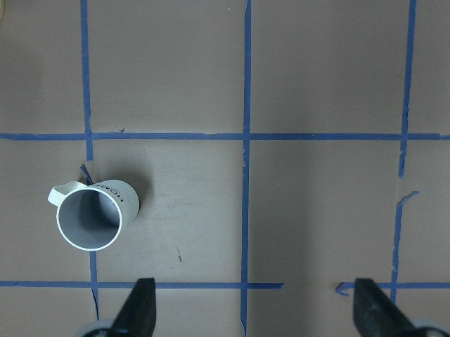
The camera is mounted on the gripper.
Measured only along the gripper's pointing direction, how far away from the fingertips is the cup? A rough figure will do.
Around 338 mm.
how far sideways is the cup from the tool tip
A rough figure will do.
Left 219 mm.
